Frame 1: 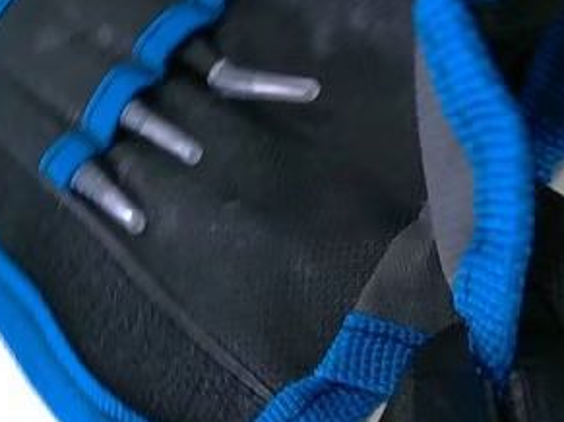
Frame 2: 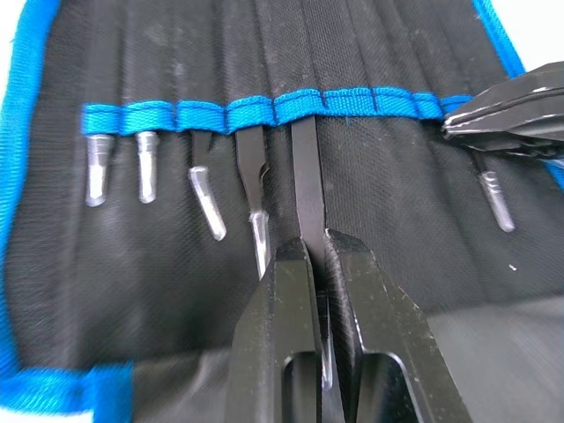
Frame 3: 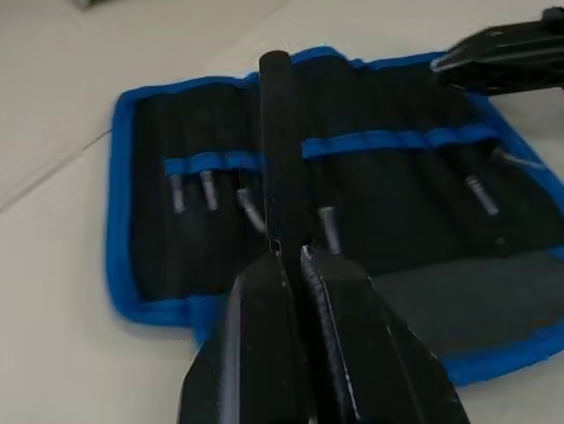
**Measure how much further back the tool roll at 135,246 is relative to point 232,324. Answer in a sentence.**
With point 232,324 set to zero depth, the tool roll at 135,246 sits at 15.1 cm.

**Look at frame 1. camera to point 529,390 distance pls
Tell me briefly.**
The range from the camera to point 529,390 is 6.9 cm.

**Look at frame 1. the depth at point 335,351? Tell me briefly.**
The camera sees point 335,351 at a depth of 11.2 cm.

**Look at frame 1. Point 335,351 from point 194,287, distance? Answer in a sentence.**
The actual distance between point 335,351 and point 194,287 is close to 3.4 cm.

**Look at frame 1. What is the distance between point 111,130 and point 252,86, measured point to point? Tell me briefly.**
Going straight from point 111,130 to point 252,86 covers 3.5 cm.

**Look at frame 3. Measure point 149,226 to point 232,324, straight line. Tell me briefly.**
Going straight from point 149,226 to point 232,324 covers 16.8 cm.

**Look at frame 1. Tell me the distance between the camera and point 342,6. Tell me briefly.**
From the lens, point 342,6 is about 14.7 cm away.

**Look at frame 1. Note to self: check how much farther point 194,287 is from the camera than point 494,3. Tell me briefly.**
Relative to point 494,3, point 194,287 is further back by 4.3 cm.

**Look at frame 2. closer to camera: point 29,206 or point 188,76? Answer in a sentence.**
Out of point 29,206 and point 188,76, closest to the camera is point 29,206.

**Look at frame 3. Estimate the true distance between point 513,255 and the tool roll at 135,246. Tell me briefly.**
Point 513,255 and the tool roll at 135,246 are 16.6 cm apart.

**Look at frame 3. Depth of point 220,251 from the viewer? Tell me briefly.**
The photo places point 220,251 at a depth of 22.1 cm.

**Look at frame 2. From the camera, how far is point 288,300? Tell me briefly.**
The z-distance from the camera to point 288,300 is 6.7 cm.

